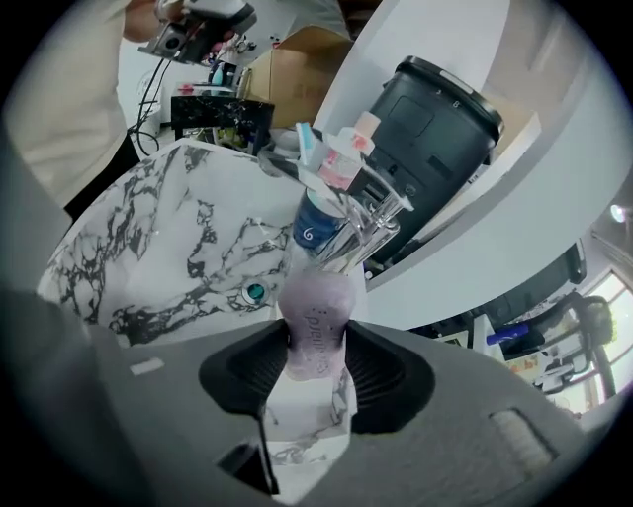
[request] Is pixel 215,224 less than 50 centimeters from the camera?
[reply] yes
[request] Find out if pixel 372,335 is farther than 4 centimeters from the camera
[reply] yes
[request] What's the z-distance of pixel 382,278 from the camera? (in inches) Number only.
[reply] 22.5
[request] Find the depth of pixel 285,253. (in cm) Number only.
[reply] 37.9
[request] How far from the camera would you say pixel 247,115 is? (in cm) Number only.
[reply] 54.5
